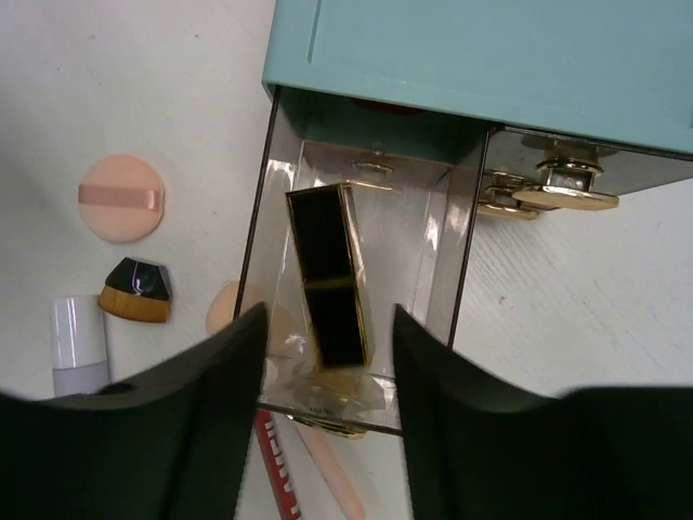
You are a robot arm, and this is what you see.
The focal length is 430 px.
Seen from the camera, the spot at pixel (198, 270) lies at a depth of twenty-nine centimetres.
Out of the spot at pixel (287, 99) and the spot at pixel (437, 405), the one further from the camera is the spot at pixel (287, 99).
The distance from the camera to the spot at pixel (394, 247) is twenty-nine centimetres.
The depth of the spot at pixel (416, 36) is fourteen centimetres.
